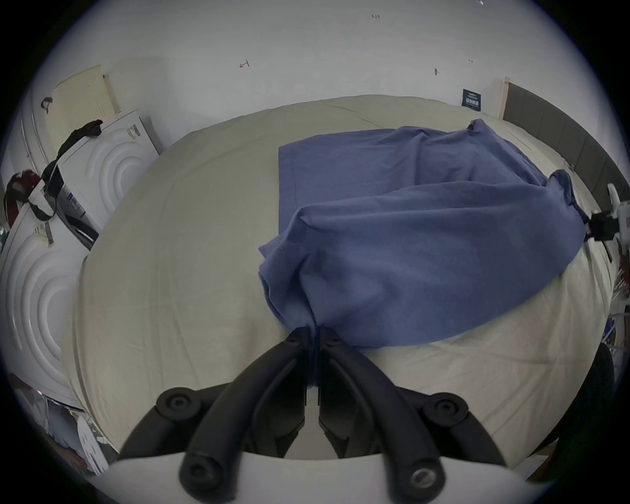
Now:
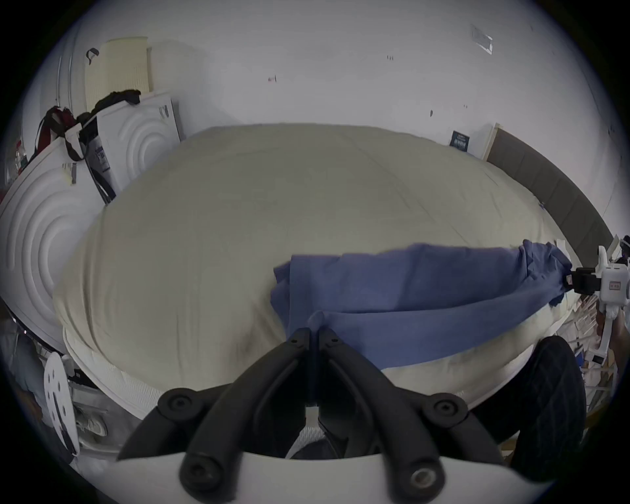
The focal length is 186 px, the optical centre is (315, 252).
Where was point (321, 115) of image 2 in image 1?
[309, 92]
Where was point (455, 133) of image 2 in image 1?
[465, 91]
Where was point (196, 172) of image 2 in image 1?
[158, 200]
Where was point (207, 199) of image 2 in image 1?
[161, 246]
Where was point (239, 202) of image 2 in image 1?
[194, 247]
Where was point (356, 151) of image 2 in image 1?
[359, 125]
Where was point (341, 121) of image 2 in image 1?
[334, 95]
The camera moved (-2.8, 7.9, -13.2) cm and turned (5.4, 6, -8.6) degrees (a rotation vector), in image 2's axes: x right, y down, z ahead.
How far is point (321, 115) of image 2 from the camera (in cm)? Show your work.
Same point in image 1: (309, 92)
Lens distortion: too large to triangulate
Depth by eye ≈ 88.5 cm
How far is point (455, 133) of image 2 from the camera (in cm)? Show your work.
Same point in image 1: (465, 91)
Lens distortion: too large to triangulate
Depth by eye ≈ 88.0 cm
